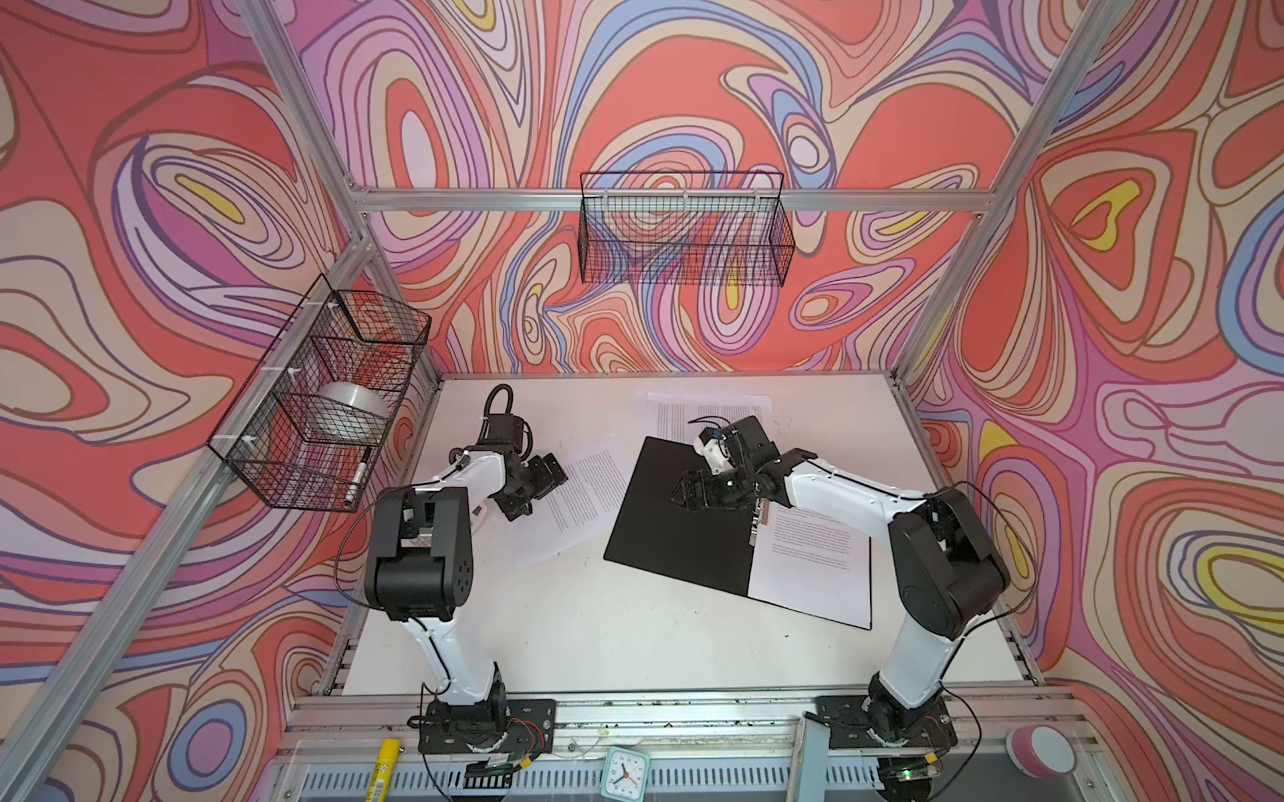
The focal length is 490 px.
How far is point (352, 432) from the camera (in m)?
0.74
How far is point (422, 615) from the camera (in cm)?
52.7
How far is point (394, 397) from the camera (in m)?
0.76
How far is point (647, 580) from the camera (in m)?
0.90
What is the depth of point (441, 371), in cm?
125.7
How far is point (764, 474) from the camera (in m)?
0.71
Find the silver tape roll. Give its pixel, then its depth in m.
(356, 411), 0.708 m
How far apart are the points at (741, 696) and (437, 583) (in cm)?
53.7
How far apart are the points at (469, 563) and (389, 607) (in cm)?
8.7
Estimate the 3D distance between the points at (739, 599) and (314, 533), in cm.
74.2
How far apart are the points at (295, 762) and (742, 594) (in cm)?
72.9
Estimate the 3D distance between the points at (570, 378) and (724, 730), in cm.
85.2
